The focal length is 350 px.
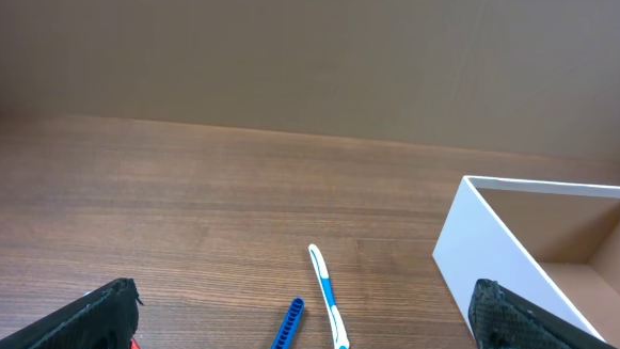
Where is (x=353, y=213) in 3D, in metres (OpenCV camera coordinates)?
(0.054, 0.049, 0.427)

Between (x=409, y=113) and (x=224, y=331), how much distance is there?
0.48m

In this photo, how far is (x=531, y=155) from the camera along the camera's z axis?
0.66 meters

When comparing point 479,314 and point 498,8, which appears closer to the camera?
point 479,314

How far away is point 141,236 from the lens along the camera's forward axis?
0.35 m

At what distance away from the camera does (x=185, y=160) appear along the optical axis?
1.621ft

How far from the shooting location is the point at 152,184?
434 mm

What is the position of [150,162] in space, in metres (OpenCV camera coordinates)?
(-0.223, -0.016, 0.480)

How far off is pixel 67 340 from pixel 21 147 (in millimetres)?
547

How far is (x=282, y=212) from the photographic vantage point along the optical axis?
0.41m

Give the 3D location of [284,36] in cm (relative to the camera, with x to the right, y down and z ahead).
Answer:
(-4.0, -21.4, 53.7)

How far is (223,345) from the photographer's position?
26.0 cm

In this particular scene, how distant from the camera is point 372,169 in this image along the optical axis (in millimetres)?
534

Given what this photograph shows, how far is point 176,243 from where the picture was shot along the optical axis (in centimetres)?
34.8

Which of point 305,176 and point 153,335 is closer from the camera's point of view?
point 153,335

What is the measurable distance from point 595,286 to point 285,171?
1.249ft

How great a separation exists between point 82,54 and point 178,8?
7.04 inches

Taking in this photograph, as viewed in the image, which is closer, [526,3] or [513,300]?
[513,300]

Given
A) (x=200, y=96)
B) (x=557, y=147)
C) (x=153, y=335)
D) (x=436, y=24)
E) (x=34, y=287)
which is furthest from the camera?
(x=557, y=147)

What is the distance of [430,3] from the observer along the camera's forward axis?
0.52 m

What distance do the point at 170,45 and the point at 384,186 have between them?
396 mm

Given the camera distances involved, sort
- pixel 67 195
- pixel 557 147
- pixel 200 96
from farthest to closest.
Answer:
1. pixel 557 147
2. pixel 200 96
3. pixel 67 195

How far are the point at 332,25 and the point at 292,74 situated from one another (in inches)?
3.84
